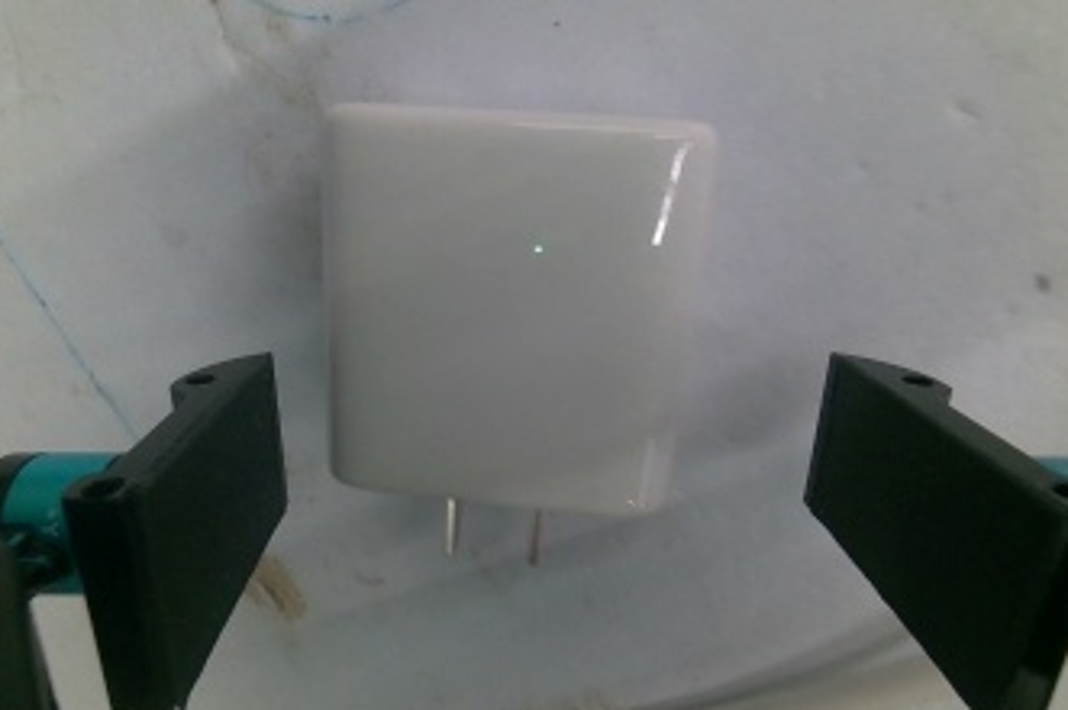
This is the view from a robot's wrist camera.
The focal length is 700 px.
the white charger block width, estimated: 5 cm.
